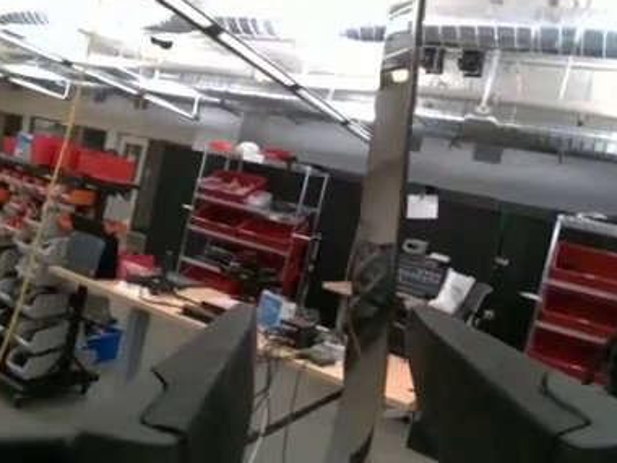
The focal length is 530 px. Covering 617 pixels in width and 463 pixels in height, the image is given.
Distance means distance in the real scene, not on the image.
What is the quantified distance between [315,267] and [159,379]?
16.843ft

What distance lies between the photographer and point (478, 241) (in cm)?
469.6

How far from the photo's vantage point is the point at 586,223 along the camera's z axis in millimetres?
4316

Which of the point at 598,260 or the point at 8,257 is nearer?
the point at 8,257

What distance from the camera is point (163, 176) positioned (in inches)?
228.06

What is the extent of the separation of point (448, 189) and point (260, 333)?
11.094 feet

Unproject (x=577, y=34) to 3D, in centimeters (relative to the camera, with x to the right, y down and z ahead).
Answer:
(173.4, -127.0, 347.4)

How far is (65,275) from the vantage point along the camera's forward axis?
2533 mm

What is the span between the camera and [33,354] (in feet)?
8.835

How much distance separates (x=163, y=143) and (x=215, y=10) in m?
2.055

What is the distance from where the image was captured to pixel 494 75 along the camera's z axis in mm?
4352

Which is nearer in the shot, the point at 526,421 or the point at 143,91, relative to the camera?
the point at 526,421

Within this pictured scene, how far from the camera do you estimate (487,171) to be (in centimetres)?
500.0

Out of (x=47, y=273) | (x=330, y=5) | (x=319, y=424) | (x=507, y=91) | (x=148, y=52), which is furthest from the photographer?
(x=148, y=52)

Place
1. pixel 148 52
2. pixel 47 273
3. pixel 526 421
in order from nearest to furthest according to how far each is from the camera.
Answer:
pixel 526 421 < pixel 47 273 < pixel 148 52

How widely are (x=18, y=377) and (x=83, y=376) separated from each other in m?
0.390

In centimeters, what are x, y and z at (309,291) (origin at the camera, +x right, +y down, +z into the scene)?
(0.0, 59.1, 515.9)

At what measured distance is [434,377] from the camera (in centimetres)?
9.2

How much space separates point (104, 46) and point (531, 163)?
13.977 feet

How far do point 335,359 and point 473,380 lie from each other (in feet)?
6.710

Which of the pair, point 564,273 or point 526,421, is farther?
point 564,273

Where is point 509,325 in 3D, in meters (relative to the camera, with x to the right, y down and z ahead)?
(1.620, 0.766, 4.310)

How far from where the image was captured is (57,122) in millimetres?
5473
